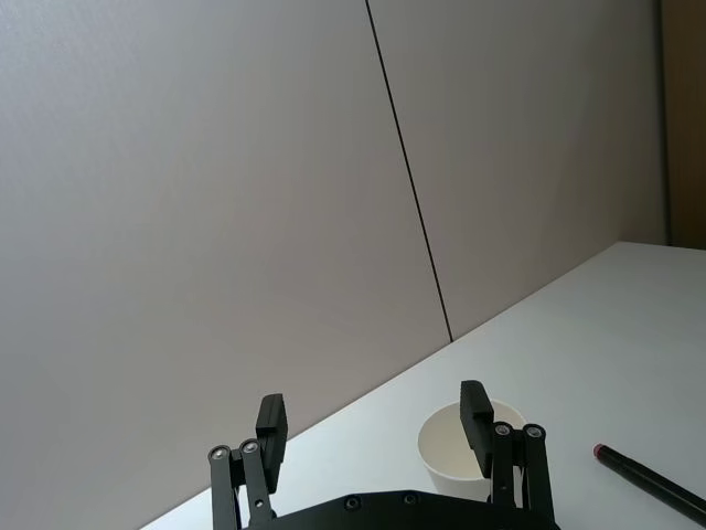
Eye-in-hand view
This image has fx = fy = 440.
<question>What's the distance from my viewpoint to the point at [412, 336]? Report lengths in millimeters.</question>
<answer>635mm</answer>
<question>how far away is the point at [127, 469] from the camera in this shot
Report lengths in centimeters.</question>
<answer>47.6cm</answer>
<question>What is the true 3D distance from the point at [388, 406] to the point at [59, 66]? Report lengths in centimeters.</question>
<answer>51.6cm</answer>
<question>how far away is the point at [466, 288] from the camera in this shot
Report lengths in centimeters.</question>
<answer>67.1cm</answer>
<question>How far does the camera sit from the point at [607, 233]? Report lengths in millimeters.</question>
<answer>819mm</answer>
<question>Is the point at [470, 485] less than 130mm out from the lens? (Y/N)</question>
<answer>N</answer>
